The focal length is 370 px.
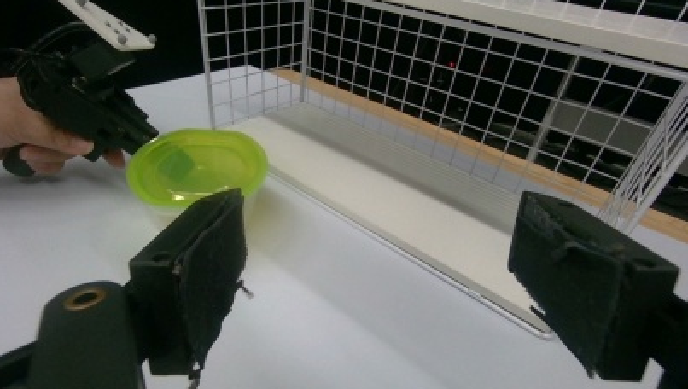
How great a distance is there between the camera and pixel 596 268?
2.68 inches

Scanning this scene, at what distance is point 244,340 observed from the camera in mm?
241

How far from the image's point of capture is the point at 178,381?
0.21 m

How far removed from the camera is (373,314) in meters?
0.27

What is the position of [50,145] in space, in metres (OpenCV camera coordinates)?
(-0.240, -0.040, 0.299)

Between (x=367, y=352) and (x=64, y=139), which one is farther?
(x=64, y=139)

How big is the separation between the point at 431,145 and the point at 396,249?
21.8 centimetres

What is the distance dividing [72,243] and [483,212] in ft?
1.19

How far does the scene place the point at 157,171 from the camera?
0.30m

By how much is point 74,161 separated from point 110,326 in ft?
1.36

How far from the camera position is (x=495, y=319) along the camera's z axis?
27.8 centimetres

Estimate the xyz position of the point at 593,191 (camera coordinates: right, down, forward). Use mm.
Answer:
(303, -3, 451)

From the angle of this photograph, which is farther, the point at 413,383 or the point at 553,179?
the point at 553,179

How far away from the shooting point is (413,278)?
30.3 cm

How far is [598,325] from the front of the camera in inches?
2.69

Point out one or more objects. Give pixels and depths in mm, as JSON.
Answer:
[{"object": "bowl", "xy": [197, 166], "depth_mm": 326}]

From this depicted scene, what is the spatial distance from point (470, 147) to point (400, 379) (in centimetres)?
36.7

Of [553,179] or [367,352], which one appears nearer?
[367,352]
